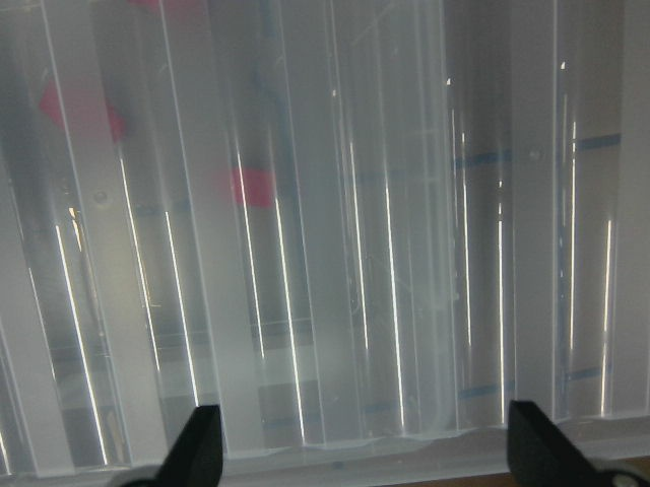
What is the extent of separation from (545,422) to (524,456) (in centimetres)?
1.2

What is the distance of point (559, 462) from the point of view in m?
0.112

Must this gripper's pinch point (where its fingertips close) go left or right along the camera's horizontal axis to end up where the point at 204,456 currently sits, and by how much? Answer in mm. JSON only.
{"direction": "left", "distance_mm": 45}

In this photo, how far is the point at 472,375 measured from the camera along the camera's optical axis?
1.596 ft

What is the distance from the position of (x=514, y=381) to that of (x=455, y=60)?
1.076 feet

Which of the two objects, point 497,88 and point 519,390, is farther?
point 519,390

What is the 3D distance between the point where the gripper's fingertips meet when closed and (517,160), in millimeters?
357

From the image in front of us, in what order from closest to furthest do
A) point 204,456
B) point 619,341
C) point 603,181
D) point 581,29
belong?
point 204,456 → point 581,29 → point 603,181 → point 619,341

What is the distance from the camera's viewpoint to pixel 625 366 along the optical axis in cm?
49.4

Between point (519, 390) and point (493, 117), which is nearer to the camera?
point (493, 117)

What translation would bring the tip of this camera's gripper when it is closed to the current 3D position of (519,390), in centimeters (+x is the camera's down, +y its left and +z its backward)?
(9.8, -18.7, -33.3)

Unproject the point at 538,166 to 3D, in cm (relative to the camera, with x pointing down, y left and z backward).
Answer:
(-7.0, -19.8, -44.7)

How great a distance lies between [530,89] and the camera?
1.419ft

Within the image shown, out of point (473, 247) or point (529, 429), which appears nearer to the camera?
point (529, 429)

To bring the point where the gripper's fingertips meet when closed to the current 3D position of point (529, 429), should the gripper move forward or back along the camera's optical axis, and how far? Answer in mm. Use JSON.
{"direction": "back", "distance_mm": 31}

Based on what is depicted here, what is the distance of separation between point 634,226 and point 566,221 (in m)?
0.071

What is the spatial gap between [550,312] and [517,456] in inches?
14.91

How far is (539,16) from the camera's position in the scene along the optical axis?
420 mm

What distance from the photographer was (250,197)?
0.434 meters

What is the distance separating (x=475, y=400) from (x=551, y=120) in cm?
29.1

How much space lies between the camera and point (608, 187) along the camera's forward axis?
45.5 cm

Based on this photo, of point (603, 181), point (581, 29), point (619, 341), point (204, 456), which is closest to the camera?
point (204, 456)

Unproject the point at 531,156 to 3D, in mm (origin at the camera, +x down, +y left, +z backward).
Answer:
(-79, -190, -445)

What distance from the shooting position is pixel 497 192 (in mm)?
450

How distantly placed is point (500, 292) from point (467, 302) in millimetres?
34

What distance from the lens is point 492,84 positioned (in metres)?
0.430

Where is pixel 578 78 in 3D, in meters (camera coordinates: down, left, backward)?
(-0.150, -0.229, -0.433)
